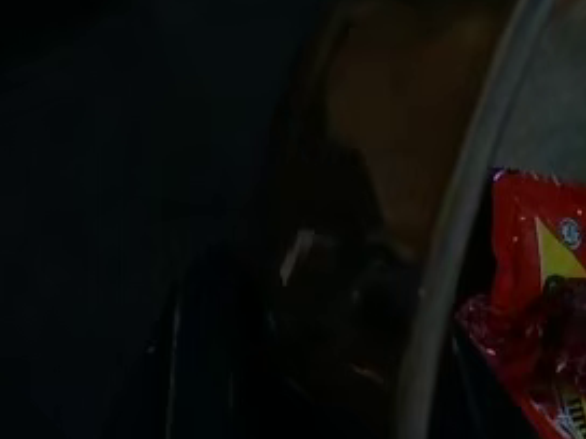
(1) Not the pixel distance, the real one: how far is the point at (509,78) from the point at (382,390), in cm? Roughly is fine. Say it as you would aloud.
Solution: three centimetres
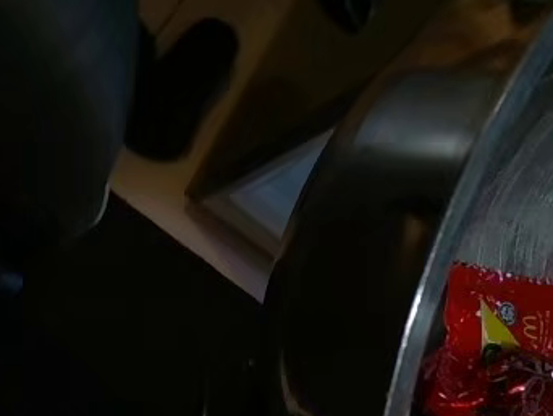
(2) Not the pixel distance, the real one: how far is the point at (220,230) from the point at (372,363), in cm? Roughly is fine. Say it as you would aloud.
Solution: seventy-four centimetres
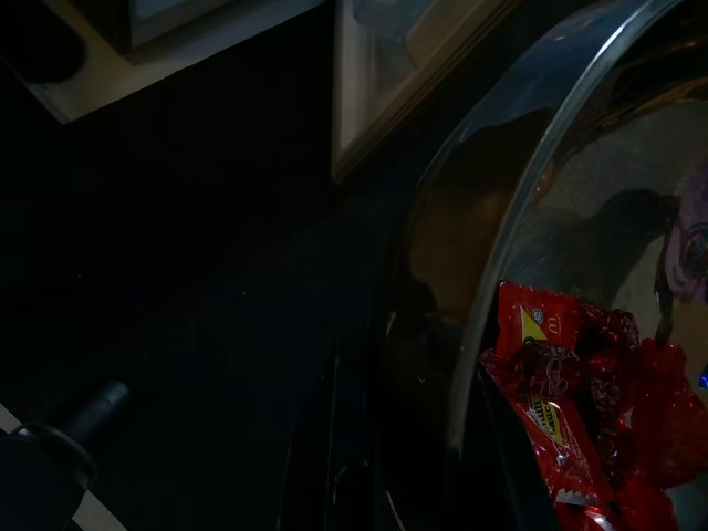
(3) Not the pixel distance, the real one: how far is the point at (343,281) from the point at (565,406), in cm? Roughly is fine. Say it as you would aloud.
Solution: sixty-one centimetres
